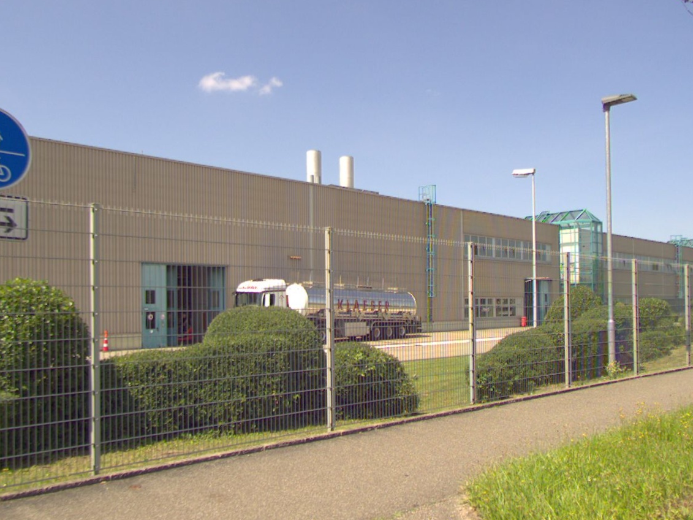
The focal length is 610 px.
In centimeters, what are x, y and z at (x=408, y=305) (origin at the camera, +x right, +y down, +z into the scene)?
(72, 51, 725)

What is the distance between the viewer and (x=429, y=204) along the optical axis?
50189 millimetres

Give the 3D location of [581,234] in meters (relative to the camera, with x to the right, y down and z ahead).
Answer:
(26.03, -2.66, 69.47)

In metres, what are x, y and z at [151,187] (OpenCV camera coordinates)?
(-10.82, -3.86, 33.32)

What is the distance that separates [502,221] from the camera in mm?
58089

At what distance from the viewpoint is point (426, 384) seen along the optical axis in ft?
52.2

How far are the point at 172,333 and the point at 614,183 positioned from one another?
9201mm

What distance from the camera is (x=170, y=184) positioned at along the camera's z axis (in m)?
34.2

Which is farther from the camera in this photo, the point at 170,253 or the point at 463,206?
the point at 463,206

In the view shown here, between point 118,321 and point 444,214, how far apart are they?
29581mm

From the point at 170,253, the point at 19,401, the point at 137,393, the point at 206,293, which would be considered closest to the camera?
the point at 19,401

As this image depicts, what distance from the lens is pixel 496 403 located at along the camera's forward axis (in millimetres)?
11958

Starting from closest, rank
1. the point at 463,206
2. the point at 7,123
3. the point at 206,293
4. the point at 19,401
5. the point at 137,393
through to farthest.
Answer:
the point at 7,123 < the point at 19,401 < the point at 137,393 < the point at 206,293 < the point at 463,206

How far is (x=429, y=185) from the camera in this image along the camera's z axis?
50.4m

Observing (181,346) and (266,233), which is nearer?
(181,346)

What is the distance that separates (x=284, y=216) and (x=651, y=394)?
106 feet

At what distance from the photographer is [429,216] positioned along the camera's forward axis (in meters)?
50.4

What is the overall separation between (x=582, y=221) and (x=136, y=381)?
224ft

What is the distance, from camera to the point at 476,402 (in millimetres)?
12291

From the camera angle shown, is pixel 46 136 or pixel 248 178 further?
pixel 248 178

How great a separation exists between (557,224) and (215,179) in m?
41.7

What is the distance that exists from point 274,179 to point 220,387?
32.1 m

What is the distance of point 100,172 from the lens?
31.3 meters
